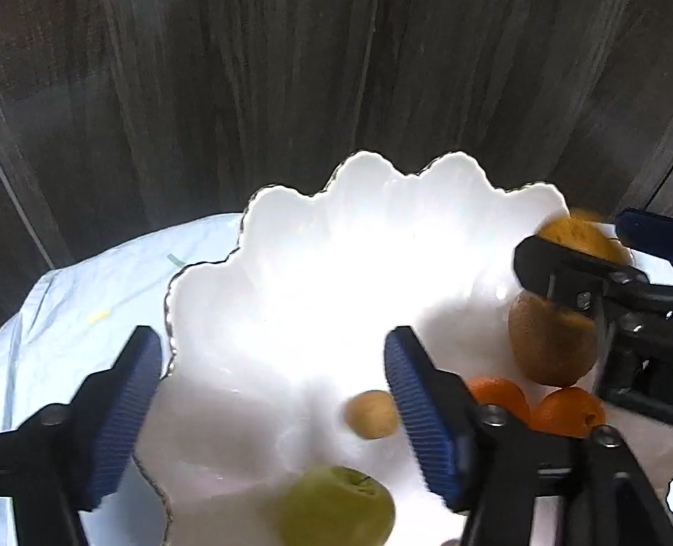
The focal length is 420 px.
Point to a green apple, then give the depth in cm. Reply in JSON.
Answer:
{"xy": [338, 518], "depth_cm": 13.9}

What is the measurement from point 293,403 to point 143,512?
0.096 meters

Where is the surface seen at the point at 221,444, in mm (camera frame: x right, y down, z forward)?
(-47, 75, 165)

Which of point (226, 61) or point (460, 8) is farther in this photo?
point (460, 8)

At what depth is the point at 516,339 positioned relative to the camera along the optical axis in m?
0.223

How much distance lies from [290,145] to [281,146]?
0.053 ft

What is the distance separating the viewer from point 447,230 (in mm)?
249

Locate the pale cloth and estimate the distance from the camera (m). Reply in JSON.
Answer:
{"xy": [72, 307], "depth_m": 0.215}

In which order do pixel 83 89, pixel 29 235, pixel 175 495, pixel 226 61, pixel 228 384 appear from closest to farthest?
pixel 175 495
pixel 228 384
pixel 83 89
pixel 29 235
pixel 226 61

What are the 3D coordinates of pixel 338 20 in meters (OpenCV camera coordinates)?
(0.011, -0.276, 0.403)

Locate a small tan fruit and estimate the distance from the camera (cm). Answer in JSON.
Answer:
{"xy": [372, 414], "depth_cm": 20.0}

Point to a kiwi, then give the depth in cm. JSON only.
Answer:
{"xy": [551, 342], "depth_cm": 20.3}

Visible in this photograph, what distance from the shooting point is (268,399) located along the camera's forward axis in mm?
201

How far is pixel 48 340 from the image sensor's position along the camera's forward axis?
0.199 m

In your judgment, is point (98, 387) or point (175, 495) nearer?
point (98, 387)

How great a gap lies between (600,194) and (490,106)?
161mm

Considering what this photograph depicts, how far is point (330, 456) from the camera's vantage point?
7.73 inches

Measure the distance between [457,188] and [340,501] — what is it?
0.599 feet

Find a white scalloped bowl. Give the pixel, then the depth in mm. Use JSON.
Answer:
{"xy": [346, 239], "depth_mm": 231}

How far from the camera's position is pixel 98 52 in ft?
0.745

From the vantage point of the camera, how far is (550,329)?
203 millimetres

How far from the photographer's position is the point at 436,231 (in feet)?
0.813
